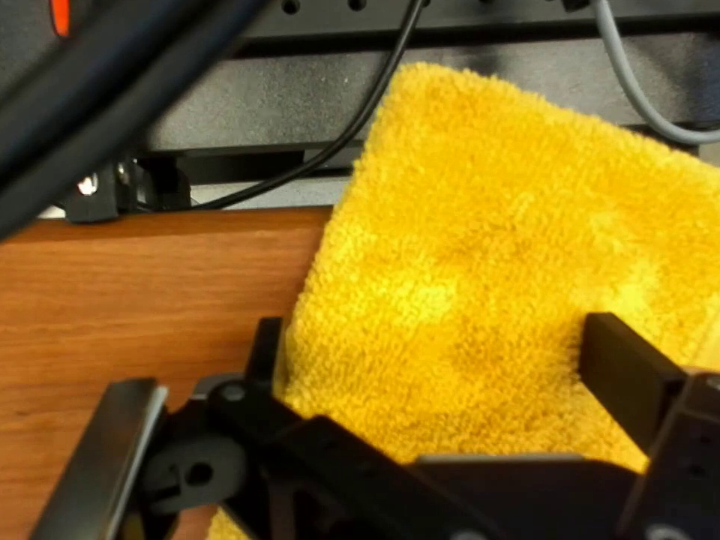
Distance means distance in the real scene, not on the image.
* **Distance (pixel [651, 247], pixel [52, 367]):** 7.1 inches.
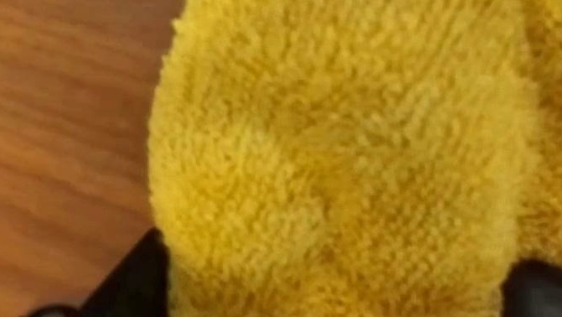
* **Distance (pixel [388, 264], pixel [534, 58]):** 2.0 inches.
